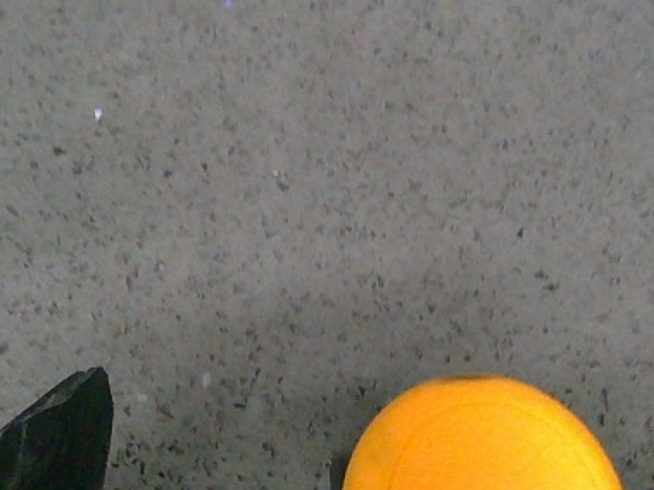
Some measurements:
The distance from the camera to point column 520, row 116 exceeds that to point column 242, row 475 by 6.7 cm.
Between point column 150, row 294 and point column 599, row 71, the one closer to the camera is point column 150, row 294.
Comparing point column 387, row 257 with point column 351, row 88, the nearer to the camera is point column 387, row 257.
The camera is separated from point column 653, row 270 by 20.1 cm.
